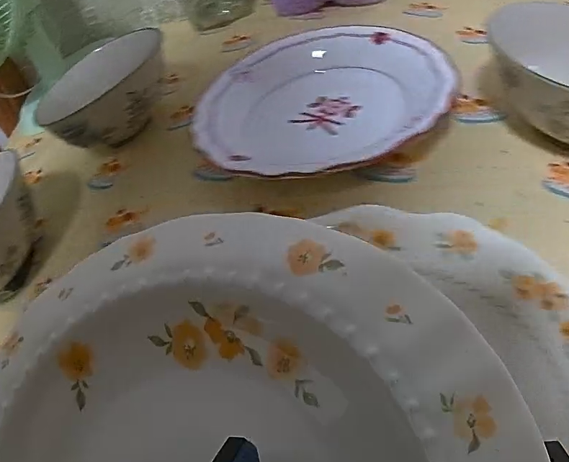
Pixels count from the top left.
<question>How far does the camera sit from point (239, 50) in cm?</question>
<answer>42.2 cm.</answer>
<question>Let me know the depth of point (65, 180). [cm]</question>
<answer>37.7 cm.</answer>
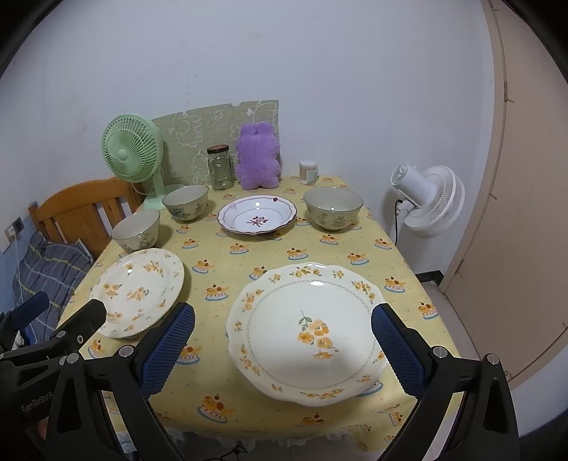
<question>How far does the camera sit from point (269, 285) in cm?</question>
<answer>31.8 cm.</answer>
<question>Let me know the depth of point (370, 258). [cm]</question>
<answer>39.4 cm.</answer>
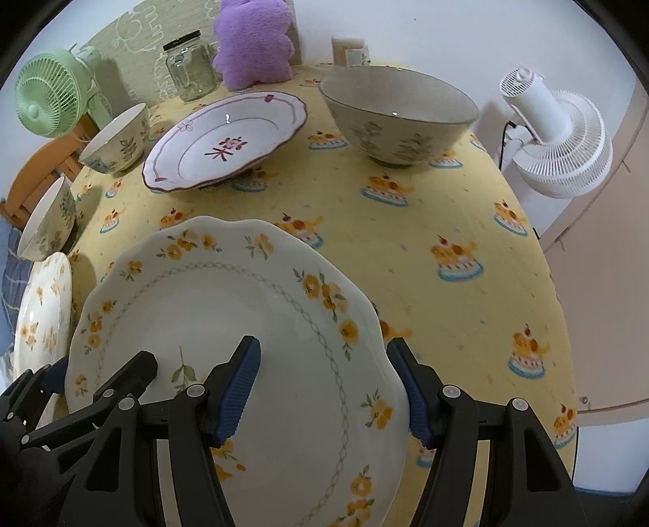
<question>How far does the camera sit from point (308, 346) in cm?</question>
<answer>11.5 cm.</answer>
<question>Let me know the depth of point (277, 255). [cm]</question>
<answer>12.1 cm.</answer>
